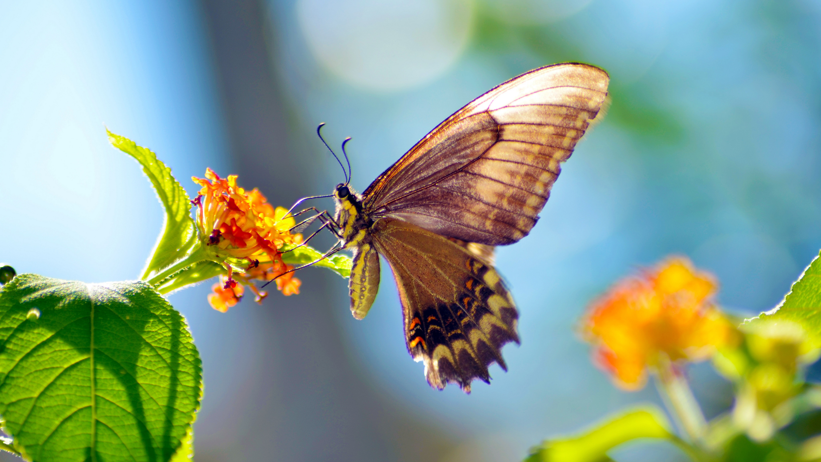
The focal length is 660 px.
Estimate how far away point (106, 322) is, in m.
0.094
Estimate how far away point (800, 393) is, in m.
0.122
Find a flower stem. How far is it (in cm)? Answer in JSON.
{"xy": [681, 401], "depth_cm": 13.6}
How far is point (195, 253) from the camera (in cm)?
12.6
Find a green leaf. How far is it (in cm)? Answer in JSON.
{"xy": [172, 203], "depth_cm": 12.2}
